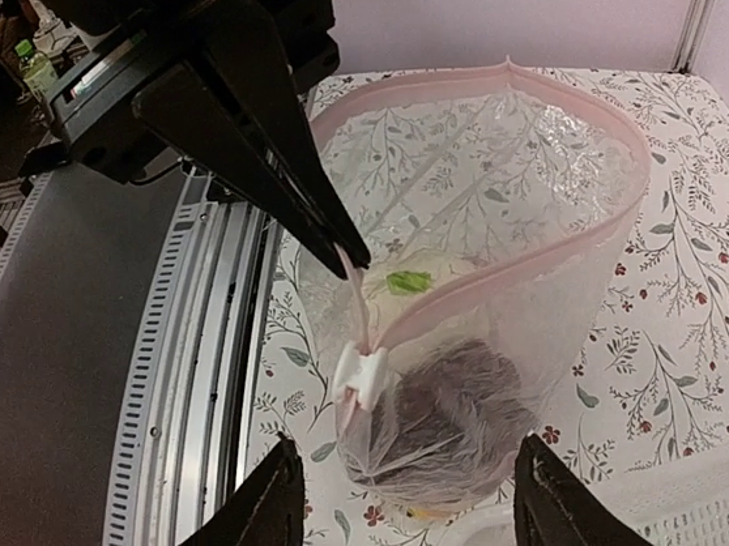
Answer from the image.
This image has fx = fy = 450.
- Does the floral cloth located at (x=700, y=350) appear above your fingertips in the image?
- Yes
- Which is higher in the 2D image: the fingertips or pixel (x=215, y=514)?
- The fingertips
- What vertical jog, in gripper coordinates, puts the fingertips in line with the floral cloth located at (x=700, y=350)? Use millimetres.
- 186 mm down
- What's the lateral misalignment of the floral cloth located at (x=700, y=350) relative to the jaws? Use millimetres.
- 308 mm to the right
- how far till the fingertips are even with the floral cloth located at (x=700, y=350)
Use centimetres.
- Around 22.4 cm
